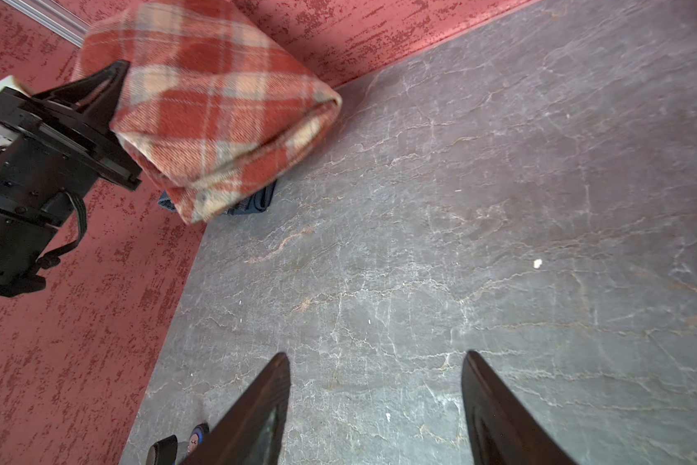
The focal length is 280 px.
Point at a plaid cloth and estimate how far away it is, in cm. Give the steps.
Pixel: (225, 112)
Endpoints: (126, 150), (266, 35)
Size in pixels = sqrt((266 - 126)^2 + (150 - 35)^2) = 181 px
Actual size ≈ 19.1 cm
Depth = focal length * actual size / size in pixels = 280 * 19.1 / 181 = 29.5 cm
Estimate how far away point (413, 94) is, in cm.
38.4
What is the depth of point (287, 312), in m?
0.38
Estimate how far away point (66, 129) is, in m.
0.23
